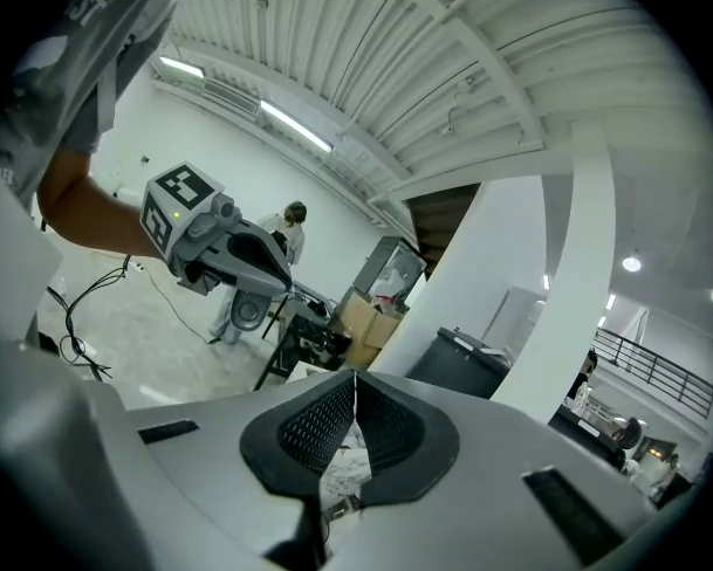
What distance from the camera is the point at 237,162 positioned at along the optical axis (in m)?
2.400

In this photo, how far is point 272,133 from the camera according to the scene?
245.6 centimetres

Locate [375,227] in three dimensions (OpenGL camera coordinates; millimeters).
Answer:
(407, 1259, -3719)

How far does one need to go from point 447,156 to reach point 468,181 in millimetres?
397

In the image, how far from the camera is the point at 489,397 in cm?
70.5

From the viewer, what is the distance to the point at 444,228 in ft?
7.304

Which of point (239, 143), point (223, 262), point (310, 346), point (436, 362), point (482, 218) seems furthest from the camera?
point (239, 143)

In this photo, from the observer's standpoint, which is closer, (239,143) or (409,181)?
(409,181)

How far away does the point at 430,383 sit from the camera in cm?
96.6

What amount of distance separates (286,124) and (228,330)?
3314 millimetres

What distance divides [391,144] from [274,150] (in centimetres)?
223.4

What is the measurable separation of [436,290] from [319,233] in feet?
8.660

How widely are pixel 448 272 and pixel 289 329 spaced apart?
1231mm

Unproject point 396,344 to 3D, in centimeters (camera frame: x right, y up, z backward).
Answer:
(29.5, -43.9, -126.0)

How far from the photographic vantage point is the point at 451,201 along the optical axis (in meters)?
1.827

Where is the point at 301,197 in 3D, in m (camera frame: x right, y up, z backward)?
(-1.023, 1.646, -3.010)

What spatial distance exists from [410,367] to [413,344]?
0.788 ft

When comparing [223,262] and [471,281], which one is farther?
[471,281]

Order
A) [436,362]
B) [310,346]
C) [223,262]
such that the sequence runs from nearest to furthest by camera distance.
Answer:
[223,262] → [436,362] → [310,346]

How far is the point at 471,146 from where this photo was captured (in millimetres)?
1178

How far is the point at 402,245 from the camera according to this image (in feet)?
6.750

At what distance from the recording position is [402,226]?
3227mm

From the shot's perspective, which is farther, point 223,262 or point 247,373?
point 247,373
